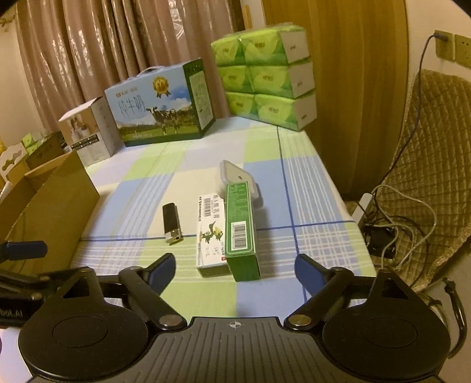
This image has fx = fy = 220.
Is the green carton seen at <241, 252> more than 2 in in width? nope
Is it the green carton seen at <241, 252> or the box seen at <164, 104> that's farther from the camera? the box
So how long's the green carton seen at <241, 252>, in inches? 4.9 in
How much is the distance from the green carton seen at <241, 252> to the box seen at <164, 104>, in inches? 18.3 in
